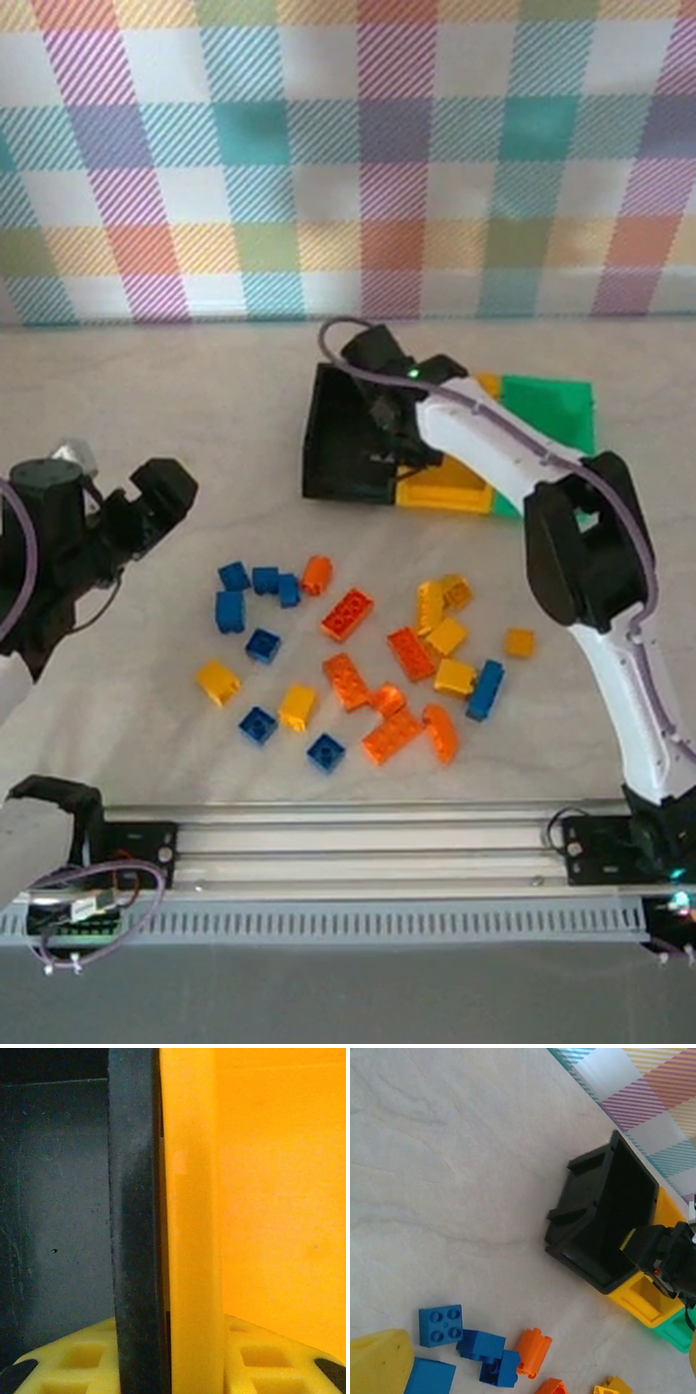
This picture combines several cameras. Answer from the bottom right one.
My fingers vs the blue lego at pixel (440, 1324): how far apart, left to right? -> left by 91 mm
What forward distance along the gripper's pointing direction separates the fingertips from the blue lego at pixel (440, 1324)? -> roughly 123 mm
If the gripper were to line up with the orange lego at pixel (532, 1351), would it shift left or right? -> left
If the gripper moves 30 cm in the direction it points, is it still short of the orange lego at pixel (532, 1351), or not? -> no
